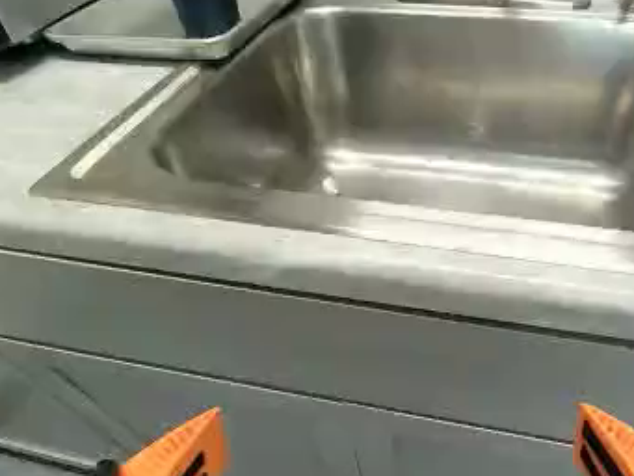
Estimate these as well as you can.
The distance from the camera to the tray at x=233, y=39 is 21.3 in.
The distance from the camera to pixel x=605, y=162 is 24.0 in.
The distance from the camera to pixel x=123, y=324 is 17.3 in.
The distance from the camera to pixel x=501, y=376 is 12.5 in.
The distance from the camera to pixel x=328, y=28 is 26.7 in.
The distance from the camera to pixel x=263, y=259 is 12.3 in.
